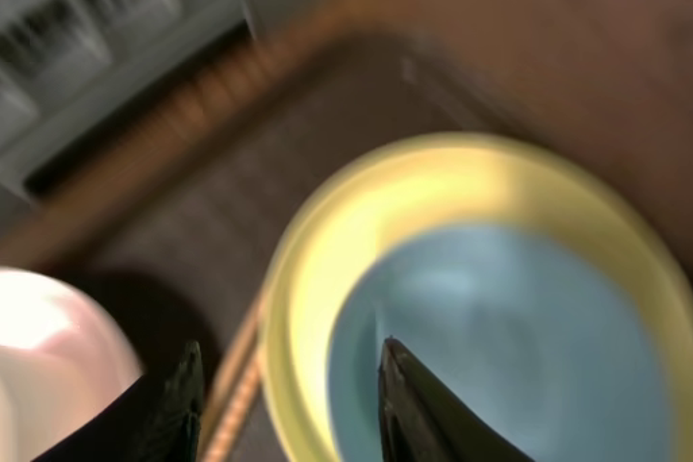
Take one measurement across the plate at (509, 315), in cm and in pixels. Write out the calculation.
Real size: about 14.5 cm
Opposite edges: (331, 342), (651, 342)
Apparent size = 651 - 331 = 320 px
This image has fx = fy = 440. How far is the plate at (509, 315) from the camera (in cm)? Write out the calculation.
Depth = focal length * real size / apparent size = 440 * 14.5 / 320 = 19.9 cm
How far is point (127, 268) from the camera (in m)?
0.226
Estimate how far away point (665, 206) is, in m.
0.232
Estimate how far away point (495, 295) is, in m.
0.216
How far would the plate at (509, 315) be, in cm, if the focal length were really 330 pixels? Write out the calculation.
Depth = focal length * real size / apparent size = 330 * 14.5 / 320 = 15.0 cm
